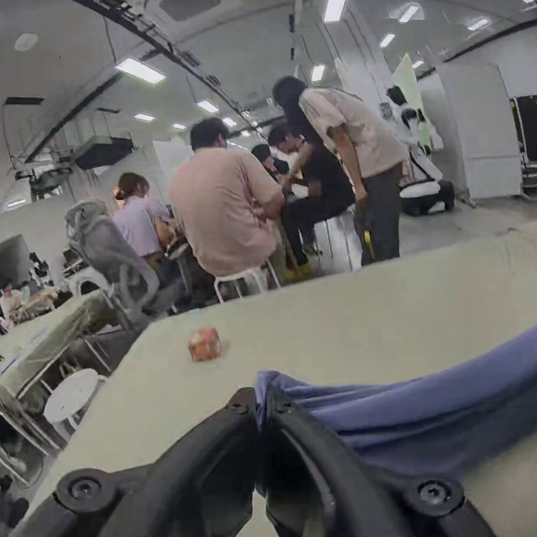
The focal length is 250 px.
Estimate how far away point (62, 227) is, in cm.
484.6
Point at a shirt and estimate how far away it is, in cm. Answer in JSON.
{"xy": [215, 190], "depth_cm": 107.5}
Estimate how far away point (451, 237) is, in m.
1.73
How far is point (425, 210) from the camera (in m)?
2.32
